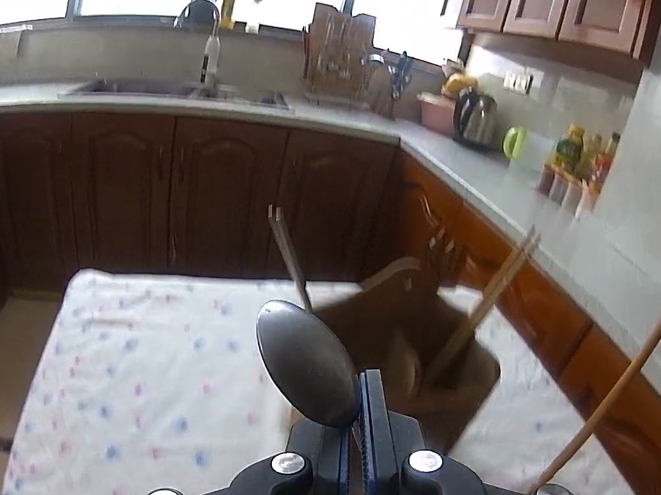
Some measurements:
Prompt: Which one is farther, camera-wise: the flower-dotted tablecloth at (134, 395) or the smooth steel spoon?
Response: flower-dotted tablecloth

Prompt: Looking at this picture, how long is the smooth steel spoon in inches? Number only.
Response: 1.5

